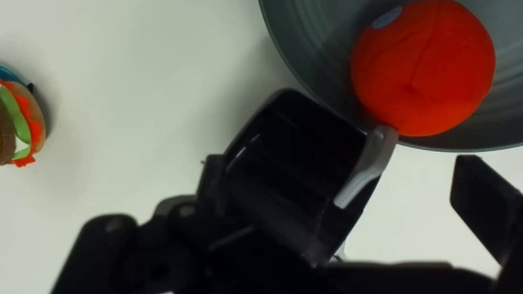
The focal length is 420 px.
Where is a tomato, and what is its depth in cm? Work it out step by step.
Position in the image: (423, 68)
Edges: (395, 16), (456, 125)
Span in the image = √((456 - 395)² + (125 - 16)²) = 125 px
True span ≈ 7.0 cm
Depth = focal length · true span / span in the image = 420 · 7.0 / 125 = 23.5 cm
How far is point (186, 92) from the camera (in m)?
0.349
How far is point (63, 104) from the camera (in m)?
0.382
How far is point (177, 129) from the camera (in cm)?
36.1
